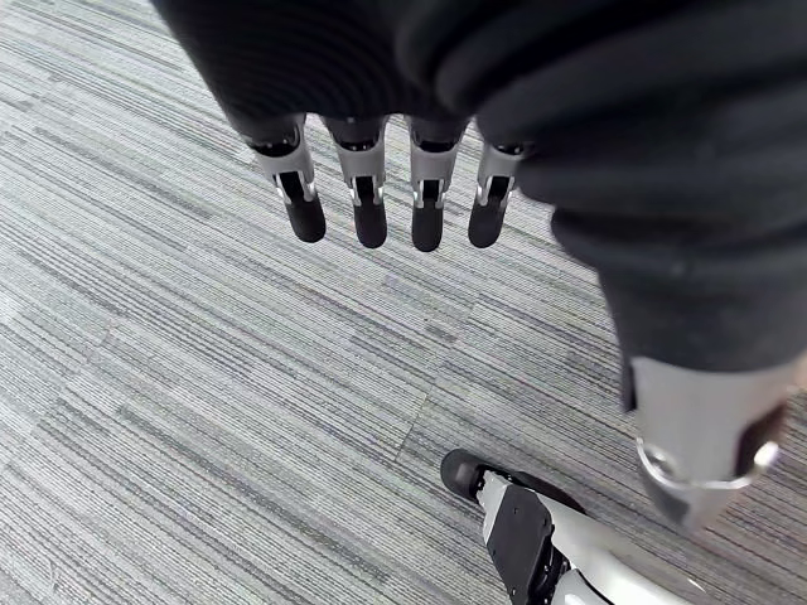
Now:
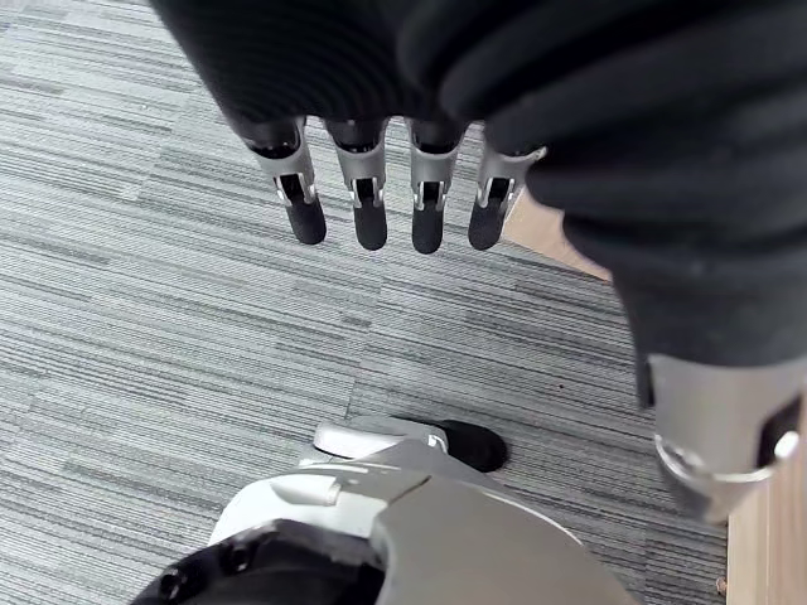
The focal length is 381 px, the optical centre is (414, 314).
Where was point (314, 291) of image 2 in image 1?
[403, 291]
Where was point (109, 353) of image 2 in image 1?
[189, 307]
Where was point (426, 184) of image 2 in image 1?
on the gripper
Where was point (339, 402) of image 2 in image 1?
[404, 417]
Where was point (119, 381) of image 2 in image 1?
[191, 337]
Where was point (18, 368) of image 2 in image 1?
[100, 301]
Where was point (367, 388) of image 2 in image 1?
[438, 410]
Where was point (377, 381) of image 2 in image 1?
[451, 405]
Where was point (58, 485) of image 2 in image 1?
[107, 428]
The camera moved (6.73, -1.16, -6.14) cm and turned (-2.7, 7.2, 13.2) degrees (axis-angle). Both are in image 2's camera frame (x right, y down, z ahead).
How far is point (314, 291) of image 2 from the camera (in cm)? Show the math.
Match in image 1: (403, 291)
Lens distortion: small
With the camera's turn undone = (403, 291) rotated by (2.7, -7.2, -13.2) degrees = (348, 281)
Shift in x = 348 - 314 = 34 px
Pixels from centre = 348 - 414 = -66 px
Depth = (focal length * move right - pixels from centre * move ahead) / shift = (381 * 6.73 - (-66) * (-6.14)) / 34 = (2564.13 - 405.24) / 34 = 2158.89 / 34 = 63.5 cm
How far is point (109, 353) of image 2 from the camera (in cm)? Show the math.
Match in image 1: (189, 307)
Lens distortion: small
With the camera's turn undone = (189, 307) rotated by (2.7, -7.2, -13.2) degrees = (122, 350)
Shift in x = 122 - 109 = 13 px
Pixels from centre = 122 - 414 = -292 px
Depth = (focal length * move right - pixels from centre * move ahead) / shift = (381 * 6.73 - (-292) * (-6.14)) / 13 = (2564.13 - 1792.88) / 13 = 771.25 / 13 = 59.3 cm
